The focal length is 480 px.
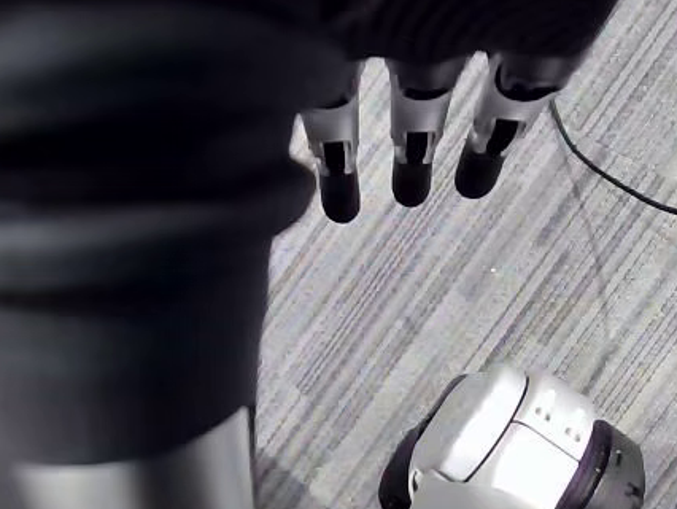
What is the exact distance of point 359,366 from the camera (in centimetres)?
58.2

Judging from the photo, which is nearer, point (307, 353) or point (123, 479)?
point (123, 479)

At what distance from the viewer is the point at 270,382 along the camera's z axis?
2.018ft

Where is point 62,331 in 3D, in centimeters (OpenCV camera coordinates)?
(-2.9, 0.8, 5.0)

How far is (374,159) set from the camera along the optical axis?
0.634m

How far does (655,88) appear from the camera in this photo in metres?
0.552

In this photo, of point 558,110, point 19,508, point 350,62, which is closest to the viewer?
point 350,62

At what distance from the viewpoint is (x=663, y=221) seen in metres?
0.522

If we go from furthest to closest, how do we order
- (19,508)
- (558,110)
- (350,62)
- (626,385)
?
(558,110) > (626,385) > (19,508) > (350,62)

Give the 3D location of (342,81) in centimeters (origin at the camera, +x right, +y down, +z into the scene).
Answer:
(0.1, -2.3, 6.7)

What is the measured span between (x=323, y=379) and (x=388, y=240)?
0.193 metres

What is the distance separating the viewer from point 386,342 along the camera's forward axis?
57.7cm

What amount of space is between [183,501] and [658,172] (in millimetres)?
616

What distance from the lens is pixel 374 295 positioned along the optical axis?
1.950 feet

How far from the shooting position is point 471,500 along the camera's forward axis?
0.230 metres

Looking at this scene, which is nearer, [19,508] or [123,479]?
[123,479]

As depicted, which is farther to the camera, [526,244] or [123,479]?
[526,244]

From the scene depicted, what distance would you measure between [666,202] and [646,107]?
0.112m

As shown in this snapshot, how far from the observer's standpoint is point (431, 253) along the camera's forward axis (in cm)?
58.5

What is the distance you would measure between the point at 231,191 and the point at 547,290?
1.796 feet

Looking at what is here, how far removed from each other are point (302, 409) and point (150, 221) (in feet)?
1.906

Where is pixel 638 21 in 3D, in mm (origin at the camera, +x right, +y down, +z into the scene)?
(344, -266, 573)

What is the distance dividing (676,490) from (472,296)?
0.292 meters
